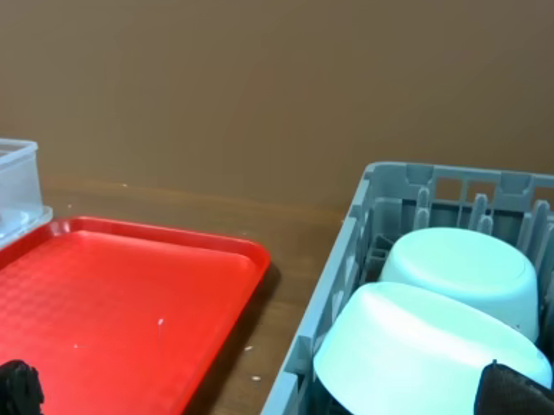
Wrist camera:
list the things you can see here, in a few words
red tray, grey dish rack, two pale bowls, clear plastic container

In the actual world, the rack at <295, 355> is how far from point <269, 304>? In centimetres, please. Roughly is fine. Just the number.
20

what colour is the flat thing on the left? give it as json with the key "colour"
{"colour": "red"}

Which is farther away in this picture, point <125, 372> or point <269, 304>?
point <269, 304>

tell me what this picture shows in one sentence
a red tray and a clear plastic container sit to the left of a grey dish rack holding two pale upside-down bowls, on a brown surface.

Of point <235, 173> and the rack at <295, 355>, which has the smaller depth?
rack at <295, 355>

